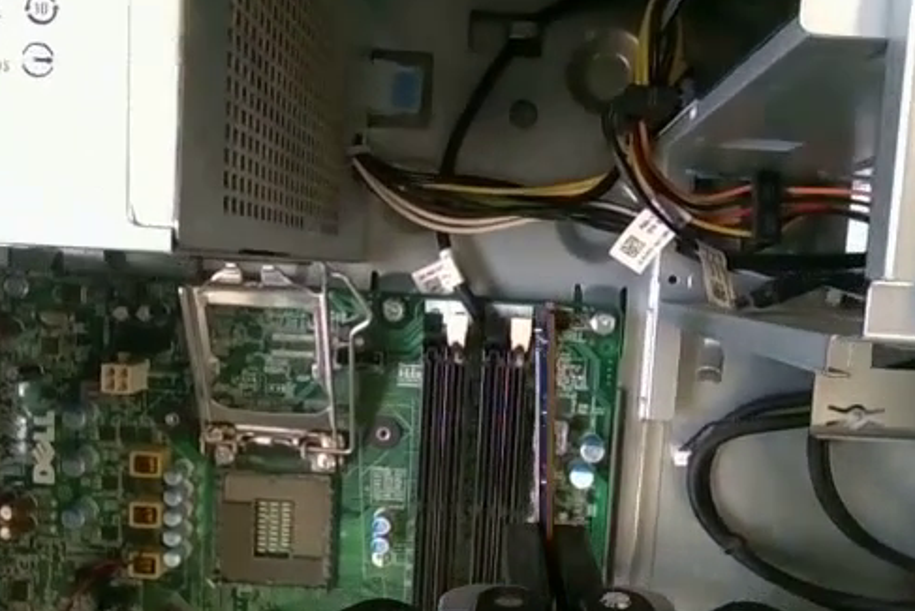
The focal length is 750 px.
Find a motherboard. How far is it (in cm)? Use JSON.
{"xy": [115, 532], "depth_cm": 26.6}
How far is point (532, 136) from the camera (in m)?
0.26
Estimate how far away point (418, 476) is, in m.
0.26
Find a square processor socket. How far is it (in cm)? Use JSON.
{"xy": [275, 516], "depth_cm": 26.4}
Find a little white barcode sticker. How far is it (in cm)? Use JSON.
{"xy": [647, 234], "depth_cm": 22.9}
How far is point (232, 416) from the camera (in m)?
0.26
